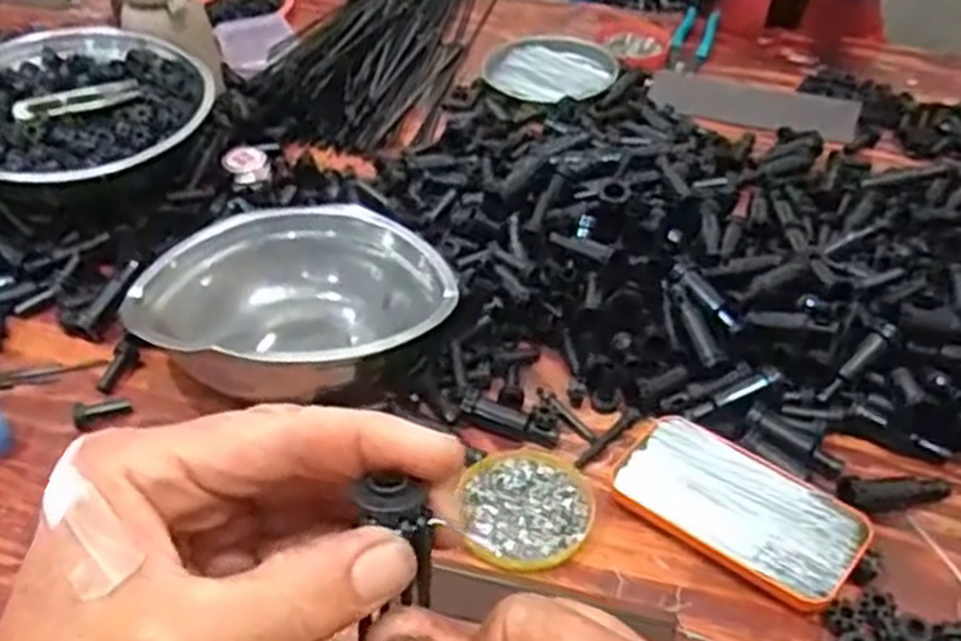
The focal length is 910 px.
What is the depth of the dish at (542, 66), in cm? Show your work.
Edges: (481, 69), (619, 69)
Physical span ~ 14.4 cm
Apparent span = 619 - 481 = 138 px
Distance from the camera = focal length * physical span / apparent span = 910 * 14.4 / 138 = 95.0 cm
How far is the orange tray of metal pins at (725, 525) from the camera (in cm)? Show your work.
Edges: (633, 445), (851, 576)
Physical span ~ 15.2 cm
Apparent span = sqrt((851 - 633)**2 + (576 - 445)**2) = 254 px
Distance from the camera = focal length * physical span / apparent span = 910 * 15.2 / 254 = 54.5 cm
